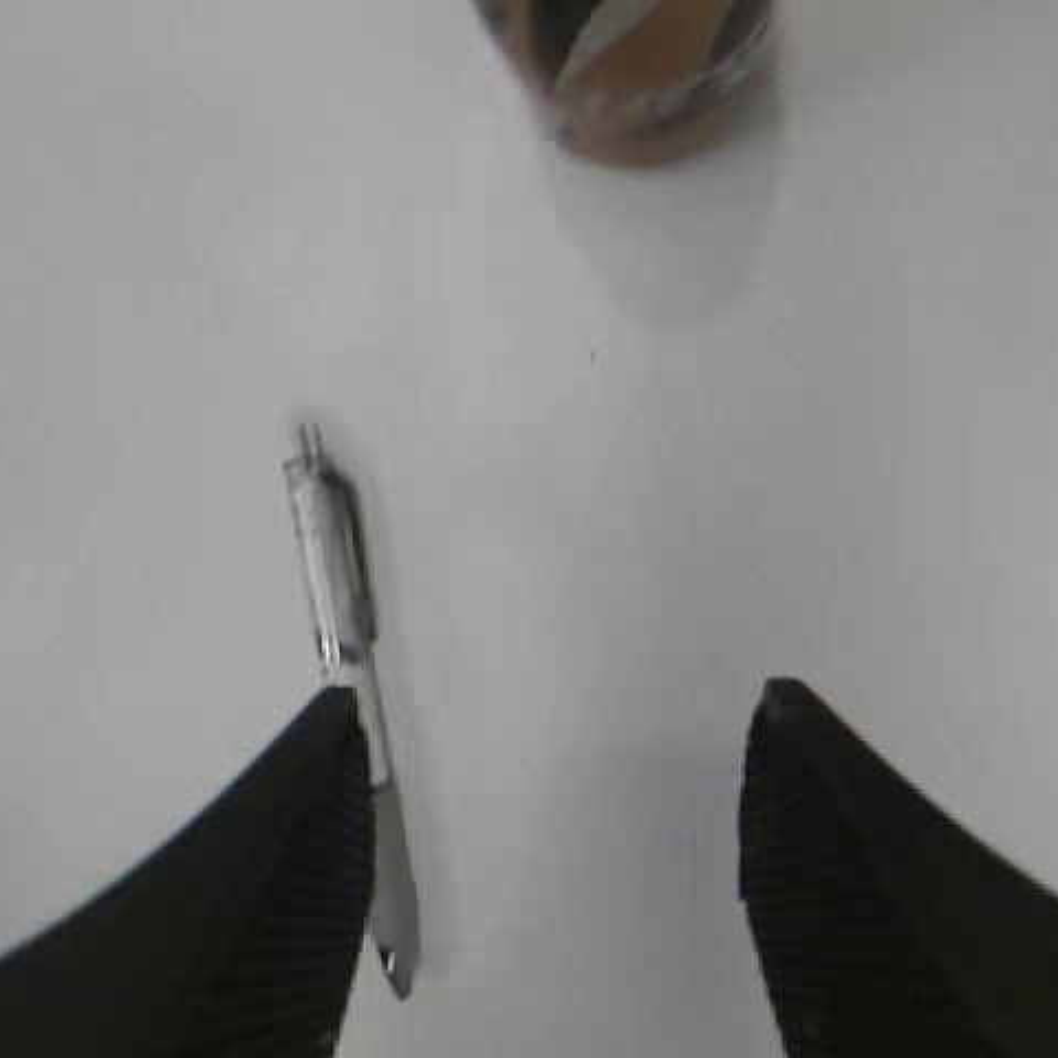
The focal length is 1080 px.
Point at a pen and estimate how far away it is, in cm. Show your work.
Pixel: (347, 664)
Edges: (311, 427), (406, 996)
Apparent span = sqrt((406 - 311)^2 + (996 - 427)^2) = 577 px
Actual span: about 14.7 cm
Distance = focal length * actual span / apparent span = 1080 * 14.7 / 577 = 27.5 cm
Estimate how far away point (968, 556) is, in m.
0.25
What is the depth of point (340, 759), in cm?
9.9
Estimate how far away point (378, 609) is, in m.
0.28
